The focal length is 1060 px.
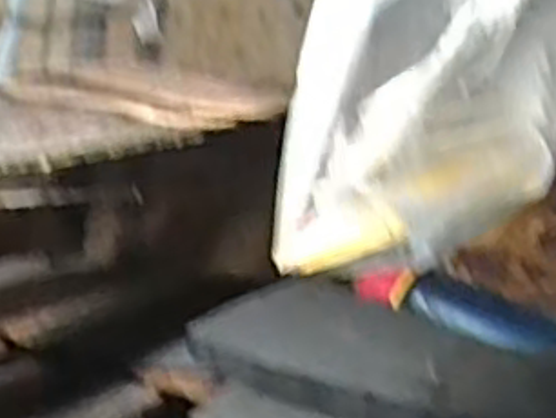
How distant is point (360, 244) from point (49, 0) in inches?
23.46

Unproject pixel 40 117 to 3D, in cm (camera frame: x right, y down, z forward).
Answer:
(-14.5, -5.7, 65.6)

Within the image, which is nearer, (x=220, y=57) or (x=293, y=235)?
(x=293, y=235)

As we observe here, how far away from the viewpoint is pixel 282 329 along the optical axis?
0.637 m

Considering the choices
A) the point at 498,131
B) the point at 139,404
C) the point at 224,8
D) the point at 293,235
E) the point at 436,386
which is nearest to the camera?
the point at 498,131

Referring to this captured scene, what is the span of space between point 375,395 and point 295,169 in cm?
17.3

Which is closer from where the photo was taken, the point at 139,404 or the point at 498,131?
the point at 498,131

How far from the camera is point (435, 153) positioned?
1.330ft

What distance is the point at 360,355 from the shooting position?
601 millimetres

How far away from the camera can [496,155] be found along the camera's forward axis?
40.0cm

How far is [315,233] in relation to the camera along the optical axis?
44.1cm

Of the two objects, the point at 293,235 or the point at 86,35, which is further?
the point at 86,35

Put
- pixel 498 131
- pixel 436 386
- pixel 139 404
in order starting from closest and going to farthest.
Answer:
pixel 498 131
pixel 436 386
pixel 139 404

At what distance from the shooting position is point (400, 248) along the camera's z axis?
0.422m

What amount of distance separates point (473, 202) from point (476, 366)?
0.663 feet

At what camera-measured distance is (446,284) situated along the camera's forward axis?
2.646ft

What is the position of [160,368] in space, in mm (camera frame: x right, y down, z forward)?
(-74, 100, 689)

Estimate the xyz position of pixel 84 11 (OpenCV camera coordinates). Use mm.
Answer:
(-170, -174, 932)

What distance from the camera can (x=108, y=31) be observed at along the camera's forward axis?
92.5 cm

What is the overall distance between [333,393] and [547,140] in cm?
22.8

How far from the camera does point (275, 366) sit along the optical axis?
2.004 ft

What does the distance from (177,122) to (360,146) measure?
0.256 metres

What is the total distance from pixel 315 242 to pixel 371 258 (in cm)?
2.4
